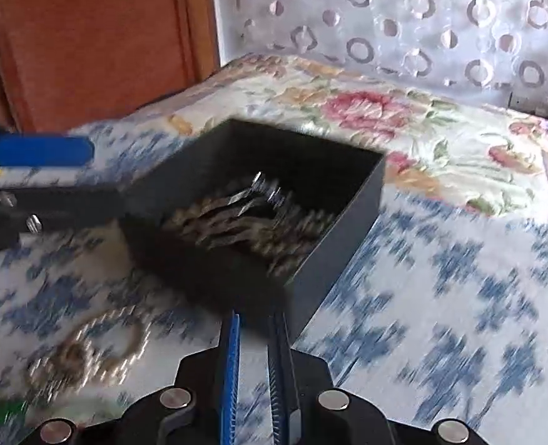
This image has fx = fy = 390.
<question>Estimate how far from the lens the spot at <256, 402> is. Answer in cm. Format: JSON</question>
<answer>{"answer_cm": 17.6}</answer>
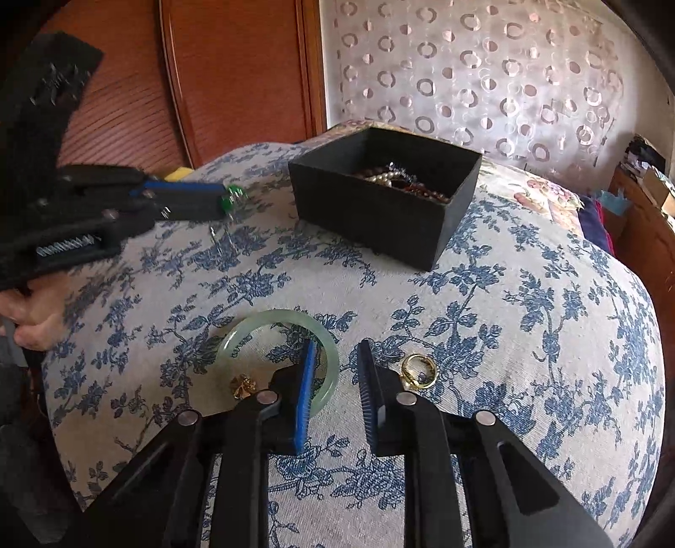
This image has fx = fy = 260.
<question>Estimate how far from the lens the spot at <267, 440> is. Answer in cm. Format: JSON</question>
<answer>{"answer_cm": 6.2}</answer>
